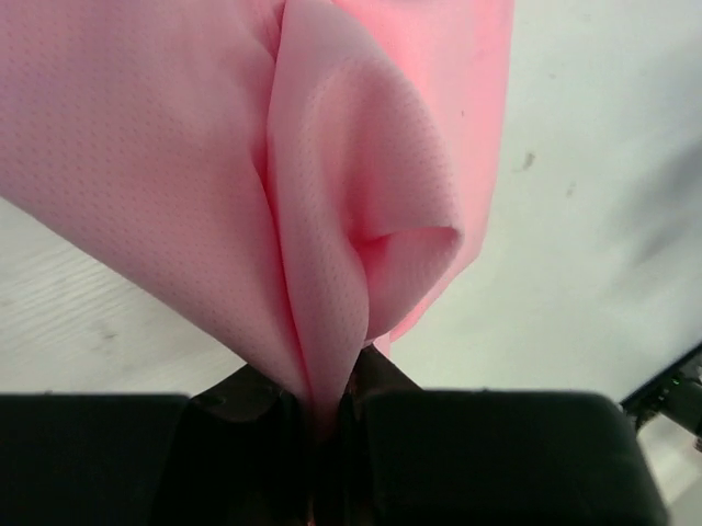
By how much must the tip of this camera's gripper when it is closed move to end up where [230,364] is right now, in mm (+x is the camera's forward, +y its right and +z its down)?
(101, -62, 38)

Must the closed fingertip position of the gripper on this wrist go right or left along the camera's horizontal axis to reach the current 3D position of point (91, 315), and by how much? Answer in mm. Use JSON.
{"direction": "left", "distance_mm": 115}

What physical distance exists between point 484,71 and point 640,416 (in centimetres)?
24.3

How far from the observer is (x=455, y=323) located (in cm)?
33.3

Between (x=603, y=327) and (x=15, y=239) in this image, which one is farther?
(x=603, y=327)

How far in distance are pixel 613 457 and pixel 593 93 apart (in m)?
0.334

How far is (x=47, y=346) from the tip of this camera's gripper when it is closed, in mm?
144

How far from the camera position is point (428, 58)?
21.2 centimetres

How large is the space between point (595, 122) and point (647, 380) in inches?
17.54

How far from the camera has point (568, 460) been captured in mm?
32

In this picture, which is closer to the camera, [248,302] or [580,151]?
[248,302]

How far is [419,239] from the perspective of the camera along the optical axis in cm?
11.3

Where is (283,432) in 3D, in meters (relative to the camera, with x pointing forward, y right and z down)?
(0.081, -0.012, 0.031)

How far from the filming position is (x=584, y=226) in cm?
35.7

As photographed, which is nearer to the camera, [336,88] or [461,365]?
[336,88]

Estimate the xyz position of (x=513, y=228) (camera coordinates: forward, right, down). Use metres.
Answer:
(0.316, 0.124, -0.031)

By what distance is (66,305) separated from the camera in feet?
0.637

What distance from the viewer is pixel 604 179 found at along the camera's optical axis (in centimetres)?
34.3

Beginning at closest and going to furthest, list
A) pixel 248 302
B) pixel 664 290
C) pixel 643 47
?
1. pixel 248 302
2. pixel 643 47
3. pixel 664 290

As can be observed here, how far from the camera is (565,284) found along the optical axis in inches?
15.06

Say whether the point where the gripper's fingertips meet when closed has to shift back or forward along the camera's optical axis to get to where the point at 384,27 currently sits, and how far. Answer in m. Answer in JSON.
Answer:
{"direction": "forward", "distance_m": 0.044}

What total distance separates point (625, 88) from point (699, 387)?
49.7cm

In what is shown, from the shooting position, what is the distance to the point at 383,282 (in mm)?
113

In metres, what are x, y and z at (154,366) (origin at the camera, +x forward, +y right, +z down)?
(0.228, -0.103, 0.052)

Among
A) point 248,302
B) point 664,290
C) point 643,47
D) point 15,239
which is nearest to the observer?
point 248,302

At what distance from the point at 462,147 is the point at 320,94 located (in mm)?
154

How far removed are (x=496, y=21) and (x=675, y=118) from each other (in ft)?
0.751
